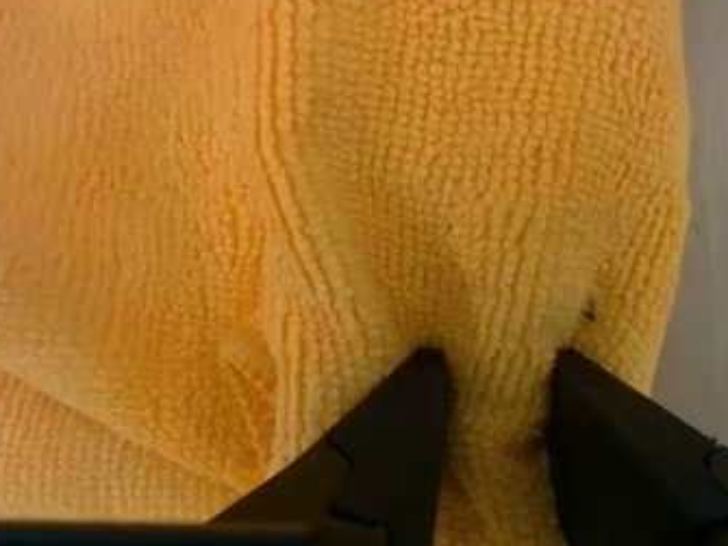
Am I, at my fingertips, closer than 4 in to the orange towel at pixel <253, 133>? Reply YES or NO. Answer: YES.
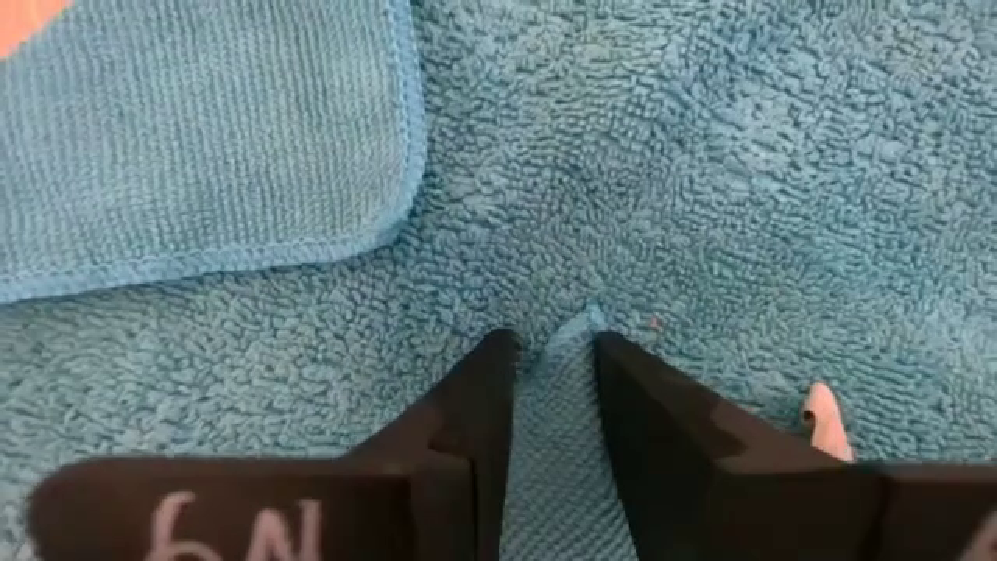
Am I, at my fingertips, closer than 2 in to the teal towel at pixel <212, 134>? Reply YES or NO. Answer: NO.
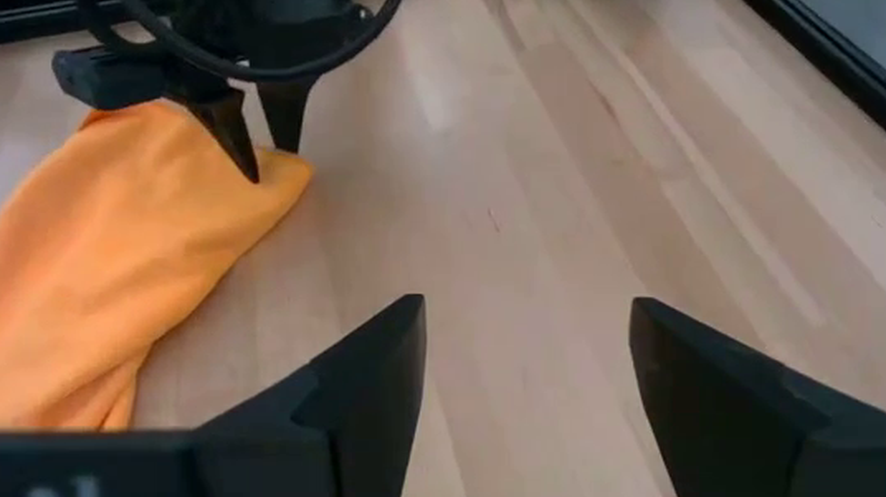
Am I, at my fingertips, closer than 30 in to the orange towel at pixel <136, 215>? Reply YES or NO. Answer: YES.
